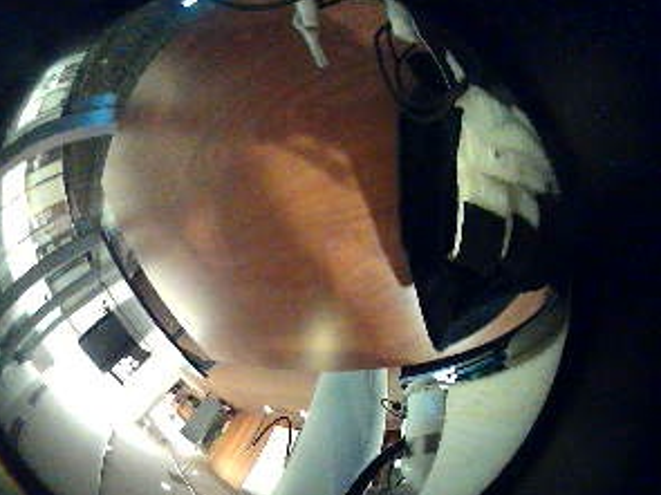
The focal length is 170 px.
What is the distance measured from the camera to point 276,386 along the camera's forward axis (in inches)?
69.82

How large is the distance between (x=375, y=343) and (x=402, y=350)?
4.1 centimetres

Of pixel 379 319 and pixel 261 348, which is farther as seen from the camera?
pixel 261 348

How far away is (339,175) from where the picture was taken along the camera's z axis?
139 mm

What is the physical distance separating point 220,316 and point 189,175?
0.232 metres

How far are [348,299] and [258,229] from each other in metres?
0.122

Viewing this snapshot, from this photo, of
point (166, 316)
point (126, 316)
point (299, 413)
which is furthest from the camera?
point (299, 413)

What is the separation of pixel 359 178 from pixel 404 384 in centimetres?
39.9

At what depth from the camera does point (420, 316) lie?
17.8 centimetres

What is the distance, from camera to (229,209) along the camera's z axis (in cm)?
15.8

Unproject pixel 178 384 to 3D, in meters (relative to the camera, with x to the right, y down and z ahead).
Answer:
(-5.320, 5.167, 3.140)

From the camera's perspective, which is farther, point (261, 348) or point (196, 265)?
point (261, 348)

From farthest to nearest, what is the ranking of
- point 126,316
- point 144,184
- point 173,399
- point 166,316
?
1. point 173,399
2. point 166,316
3. point 126,316
4. point 144,184

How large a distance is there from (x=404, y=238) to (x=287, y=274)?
0.121 metres

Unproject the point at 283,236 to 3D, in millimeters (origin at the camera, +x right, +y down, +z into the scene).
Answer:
(-46, -12, 164)

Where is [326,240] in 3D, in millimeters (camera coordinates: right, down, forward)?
(-4, -6, 161)

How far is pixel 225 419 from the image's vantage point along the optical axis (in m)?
2.379

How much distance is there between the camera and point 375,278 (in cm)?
16.9

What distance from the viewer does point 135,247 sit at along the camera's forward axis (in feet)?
0.671

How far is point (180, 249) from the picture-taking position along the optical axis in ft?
0.615

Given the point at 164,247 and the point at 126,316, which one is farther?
the point at 126,316

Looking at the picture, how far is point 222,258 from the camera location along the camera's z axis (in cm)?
18.3

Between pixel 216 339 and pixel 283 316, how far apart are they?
21.2cm
